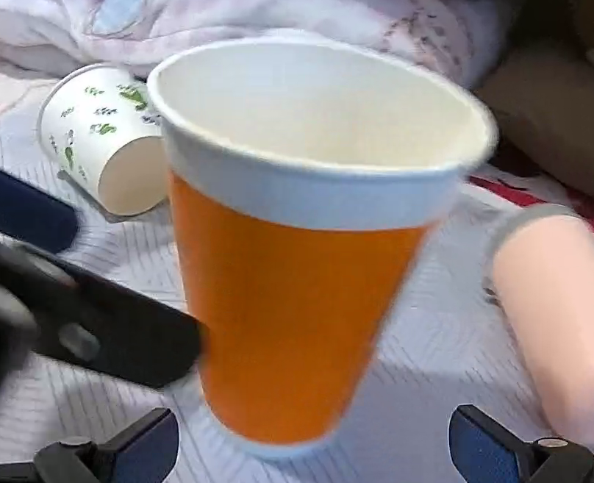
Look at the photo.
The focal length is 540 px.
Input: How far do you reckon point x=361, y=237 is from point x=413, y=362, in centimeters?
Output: 13.8
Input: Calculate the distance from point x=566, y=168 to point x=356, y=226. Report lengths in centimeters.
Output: 36.6
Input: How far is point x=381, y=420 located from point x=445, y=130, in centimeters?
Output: 12.7
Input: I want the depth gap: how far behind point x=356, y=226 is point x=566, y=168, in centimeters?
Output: 29.5
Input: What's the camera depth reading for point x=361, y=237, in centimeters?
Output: 11.9
